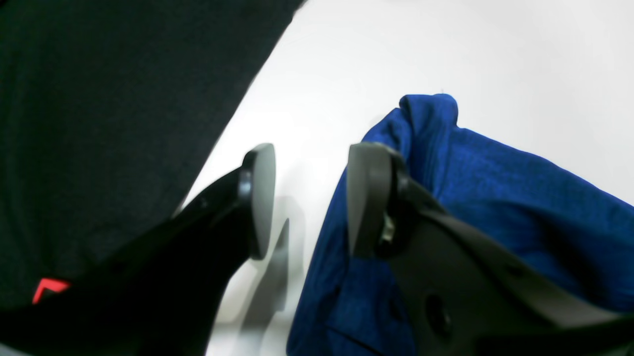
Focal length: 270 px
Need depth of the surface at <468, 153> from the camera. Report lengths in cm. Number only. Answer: 17.9
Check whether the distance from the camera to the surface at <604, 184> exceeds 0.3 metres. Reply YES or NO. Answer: NO
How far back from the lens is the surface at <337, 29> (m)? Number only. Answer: 0.208
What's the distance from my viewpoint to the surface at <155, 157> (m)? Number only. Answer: 0.157
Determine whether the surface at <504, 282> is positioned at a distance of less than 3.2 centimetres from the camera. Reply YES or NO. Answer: NO
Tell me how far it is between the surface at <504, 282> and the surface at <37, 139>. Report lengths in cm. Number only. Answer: 22.7
